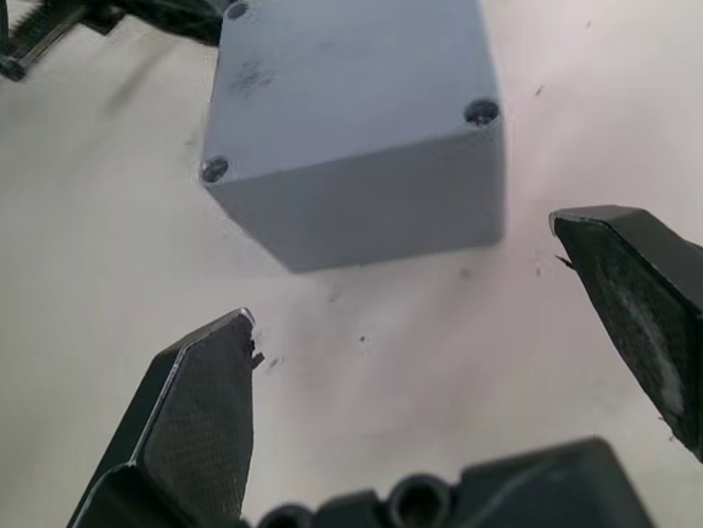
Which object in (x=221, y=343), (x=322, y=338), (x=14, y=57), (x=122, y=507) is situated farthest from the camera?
(x=14, y=57)

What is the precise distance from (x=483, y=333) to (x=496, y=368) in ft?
0.034

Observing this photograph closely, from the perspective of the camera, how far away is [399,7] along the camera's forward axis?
122 mm

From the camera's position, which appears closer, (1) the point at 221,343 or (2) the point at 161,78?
(1) the point at 221,343

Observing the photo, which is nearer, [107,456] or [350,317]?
[107,456]

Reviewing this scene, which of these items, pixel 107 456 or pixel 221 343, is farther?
pixel 221 343

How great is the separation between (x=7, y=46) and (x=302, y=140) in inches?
6.69

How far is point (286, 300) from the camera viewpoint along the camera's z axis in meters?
0.148

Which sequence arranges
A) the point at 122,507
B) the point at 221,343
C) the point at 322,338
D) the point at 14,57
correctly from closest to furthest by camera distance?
the point at 122,507 < the point at 221,343 < the point at 322,338 < the point at 14,57

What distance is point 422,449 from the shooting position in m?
0.123

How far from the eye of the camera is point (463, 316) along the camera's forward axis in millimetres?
138

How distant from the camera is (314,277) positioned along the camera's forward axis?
0.151m

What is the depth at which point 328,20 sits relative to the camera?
0.126 metres

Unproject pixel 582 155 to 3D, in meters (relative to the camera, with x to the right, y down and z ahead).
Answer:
(0.074, -0.035, 0.152)

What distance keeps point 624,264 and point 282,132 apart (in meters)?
0.077

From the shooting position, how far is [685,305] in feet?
0.202

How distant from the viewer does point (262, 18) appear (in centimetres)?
13.4

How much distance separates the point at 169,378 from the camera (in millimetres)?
76

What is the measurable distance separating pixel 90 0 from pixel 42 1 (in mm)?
23

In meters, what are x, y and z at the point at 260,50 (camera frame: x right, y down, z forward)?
(-0.025, -0.057, 0.129)

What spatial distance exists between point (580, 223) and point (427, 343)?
0.196 ft

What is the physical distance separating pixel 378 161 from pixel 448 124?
1.7 centimetres

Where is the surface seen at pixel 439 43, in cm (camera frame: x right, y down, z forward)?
(2.1, -5.3, 11.3)
